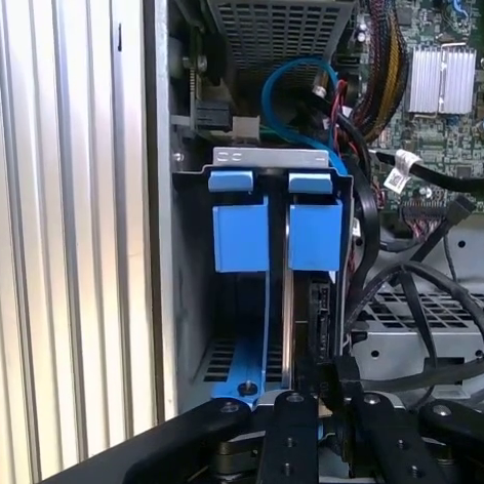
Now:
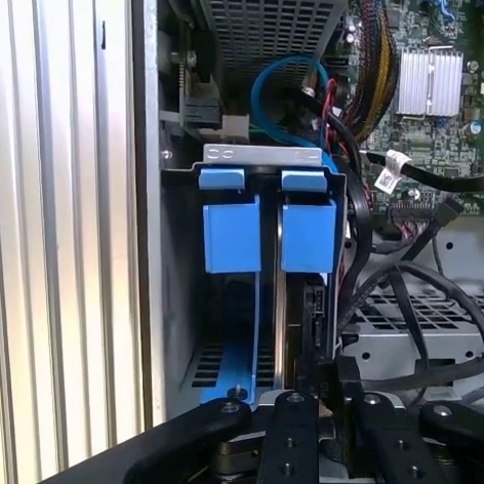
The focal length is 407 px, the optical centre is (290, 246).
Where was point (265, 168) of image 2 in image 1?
[273, 170]
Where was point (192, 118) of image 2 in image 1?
[202, 121]
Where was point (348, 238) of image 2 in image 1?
[358, 236]
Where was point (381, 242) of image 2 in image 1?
[393, 240]
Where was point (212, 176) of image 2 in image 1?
[222, 179]
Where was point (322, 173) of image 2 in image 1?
[328, 175]
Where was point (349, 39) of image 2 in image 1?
[360, 38]
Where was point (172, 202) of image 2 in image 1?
[184, 203]
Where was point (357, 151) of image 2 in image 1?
[366, 151]
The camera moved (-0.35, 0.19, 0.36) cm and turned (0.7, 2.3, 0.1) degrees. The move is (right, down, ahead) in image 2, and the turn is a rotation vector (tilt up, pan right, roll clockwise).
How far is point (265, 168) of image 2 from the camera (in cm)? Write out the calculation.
Same point in image 1: (273, 170)
Lens distortion: small
Corrected for the turn = (273, 170) rotated by (-0.7, -2.3, -0.1) degrees = (257, 175)
Disparity in x = 257 - 265 = -8 px, too small to triangulate
Estimated depth ≈ 15.3 cm
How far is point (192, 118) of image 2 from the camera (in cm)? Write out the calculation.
Same point in image 1: (202, 121)
Lens distortion: small
Corrected for the turn = (202, 121) rotated by (-0.7, -2.3, -0.1) degrees = (185, 125)
Disparity in x = 185 - 192 = -7 px, too small to triangulate
Estimated depth ≈ 16.1 cm
